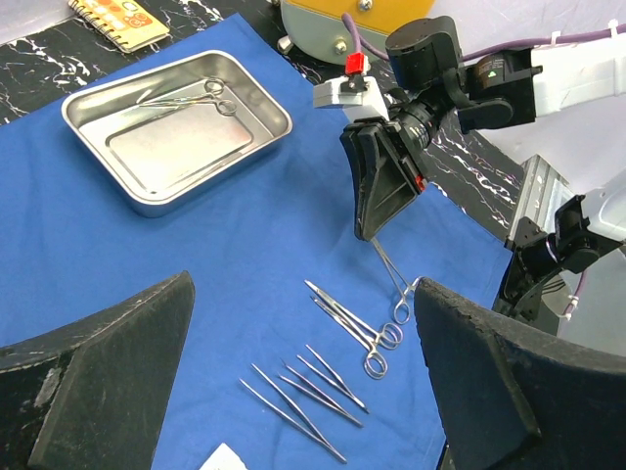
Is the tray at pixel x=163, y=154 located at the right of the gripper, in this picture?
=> nope
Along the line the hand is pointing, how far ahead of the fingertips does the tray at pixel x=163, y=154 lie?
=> approx. 29.4cm
